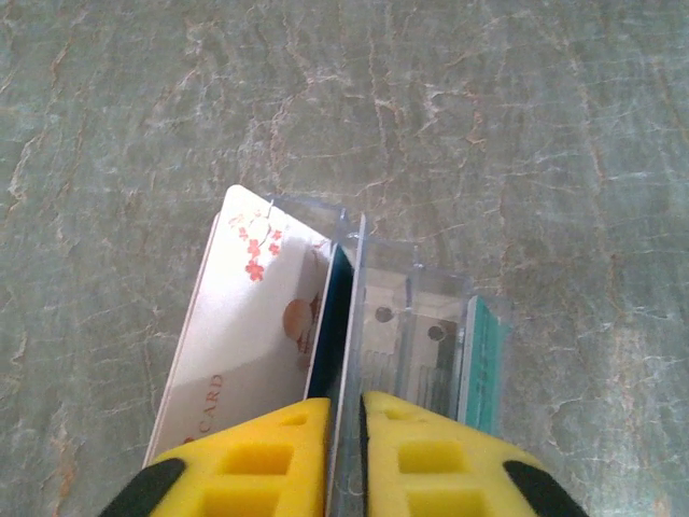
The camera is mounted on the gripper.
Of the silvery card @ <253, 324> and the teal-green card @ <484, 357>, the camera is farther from the teal-green card.
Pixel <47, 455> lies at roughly 19.5 cm from the camera.
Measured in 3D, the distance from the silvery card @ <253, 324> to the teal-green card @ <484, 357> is 10.7 cm.
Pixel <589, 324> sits 20.7 cm from the camera.
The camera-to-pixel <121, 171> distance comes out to 24.0 cm.
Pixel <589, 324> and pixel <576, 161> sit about 9.2 cm from each other.
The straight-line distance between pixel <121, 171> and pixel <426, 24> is 20.8 cm.
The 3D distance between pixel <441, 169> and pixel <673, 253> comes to 12.7 cm.
